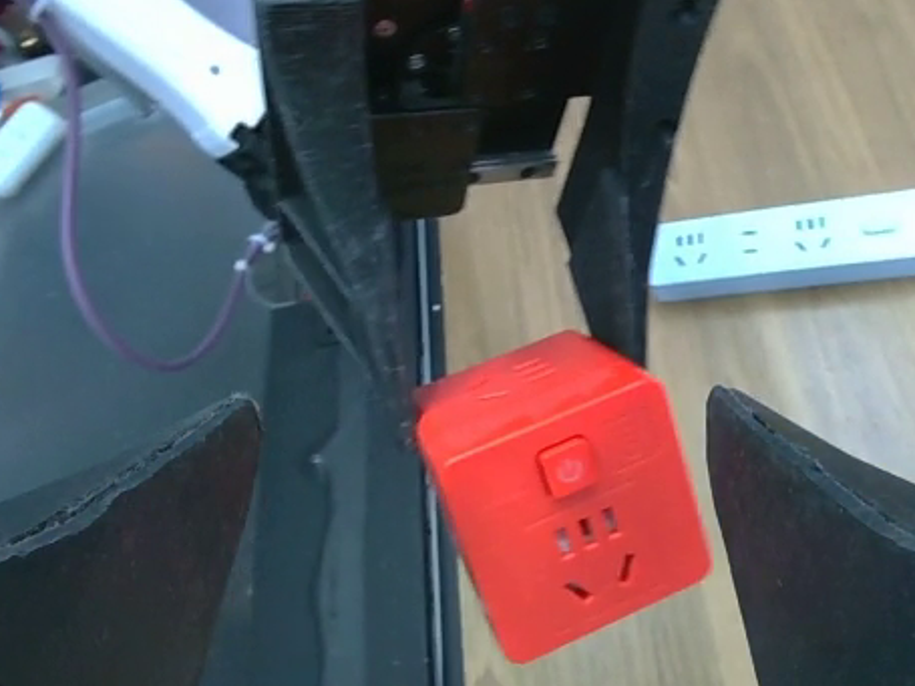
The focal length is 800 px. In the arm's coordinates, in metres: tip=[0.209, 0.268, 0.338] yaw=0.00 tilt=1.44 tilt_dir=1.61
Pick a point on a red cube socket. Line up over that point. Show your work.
Red cube socket: at (547, 441)
Going straight down, the gripper lands at: (557, 492)
Error right in the picture ≈ 0.000 m
Error up in the picture ≈ 0.010 m
Picture right, in the arm's axes = (cos(yaw), sin(yaw)) = (cos(0.00), sin(0.00)) = (1.000, 0.000)
Picture up, in the arm's axes = (-sin(yaw), cos(yaw)) = (0.000, 1.000)
Move = error right · picture right + error up · picture up = 0.000 · (1.000, 0.000) + 0.010 · (0.000, 1.000) = (0.000, 0.010) m
Target = tip + move = (0.209, 0.268) + (0.000, 0.010) = (0.209, 0.278) m
Length of the move = √(0.000² + 0.010²) = 0.010 m
Lined up to begin with (within 0.02 m)? 0.010 < 0.02, so yes
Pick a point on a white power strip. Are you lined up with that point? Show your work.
White power strip: at (899, 232)
Going straight down, the gripper lands at: (557, 492)
Error right in the picture ≈ 0.140 m
Error up in the picture ≈ 0.203 m
Picture right, in the arm's axes = (cos(yaw), sin(yaw)) = (cos(0.00), sin(0.00)) = (1.000, 0.000)
Picture up, in the arm's axes = (-sin(yaw), cos(yaw)) = (0.000, 1.000)
Move = error right · picture right + error up · picture up = 0.140 · (1.000, 0.000) + 0.203 · (0.000, 1.000) = (0.140, 0.203) m
Target = tip + move = (0.209, 0.268) + (0.140, 0.203) = (0.349, 0.471) m
Length of the move = √(0.140² + 0.203²) = 0.247 m
Lined up (within 0.02 m)? 0.247 ≥ 0.02, so no
